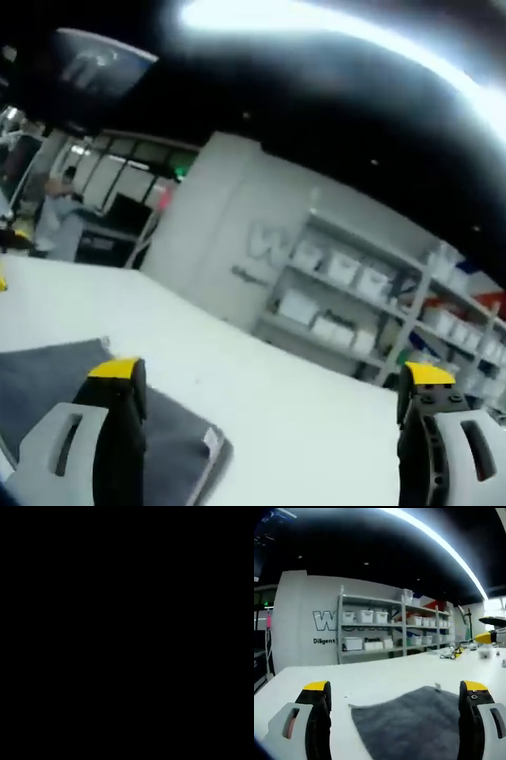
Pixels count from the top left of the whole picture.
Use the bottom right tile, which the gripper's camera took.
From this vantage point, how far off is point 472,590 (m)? 3.113
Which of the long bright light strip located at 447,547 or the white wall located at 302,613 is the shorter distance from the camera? long bright light strip
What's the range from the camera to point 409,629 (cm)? 361.8
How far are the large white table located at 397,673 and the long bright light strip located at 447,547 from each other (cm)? 229.7
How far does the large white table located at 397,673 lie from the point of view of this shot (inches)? 27.2
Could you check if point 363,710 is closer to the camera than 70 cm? Yes.
